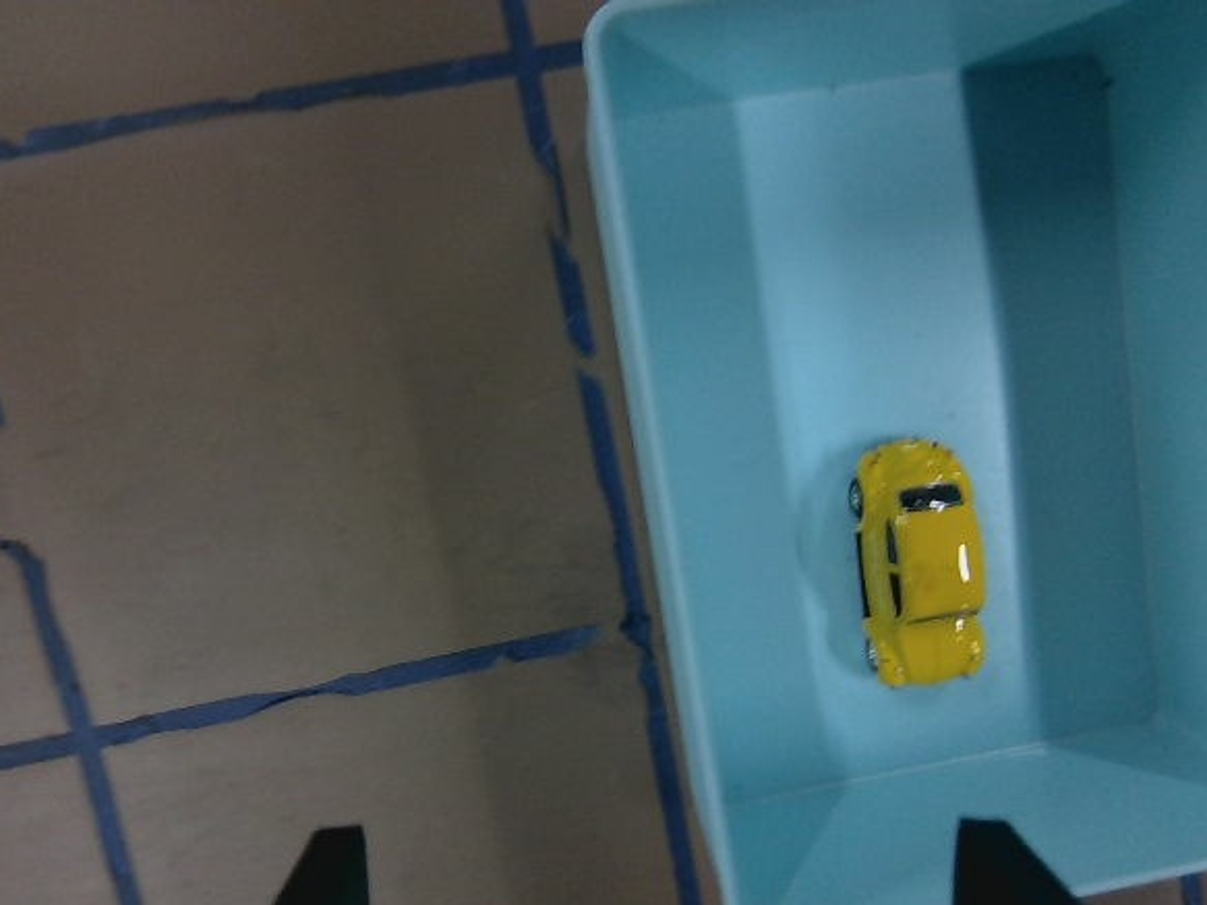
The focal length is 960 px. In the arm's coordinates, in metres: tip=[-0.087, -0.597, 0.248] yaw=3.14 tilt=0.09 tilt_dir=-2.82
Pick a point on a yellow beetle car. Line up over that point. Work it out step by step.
Yellow beetle car: at (914, 495)
Where the gripper would land: (565, 594)
Gap right in the image ~ 0.139 m
Gap up in the image ~ 0.042 m
Image right, in the arm's axes = (cos(yaw), sin(yaw)) = (cos(3.14), sin(3.14)) = (-1.000, 0.002)
Image up, in the arm's axes = (-sin(yaw), cos(yaw)) = (-0.002, -1.000)
Move = gap right * image right + gap up * image up = 0.139 * (-1.000, 0.002) + 0.042 * (-0.002, -1.000) = (-0.139, -0.042) m
New position = tip + move = (-0.087, -0.597) + (-0.139, -0.042) = (-0.226, -0.639) m
Distance to move = sqrt((-0.139)**2 + (-0.042)**2) = 0.145 m
Lined up to begin with (within 0.02 m)? 0.145 >= 0.02, so no
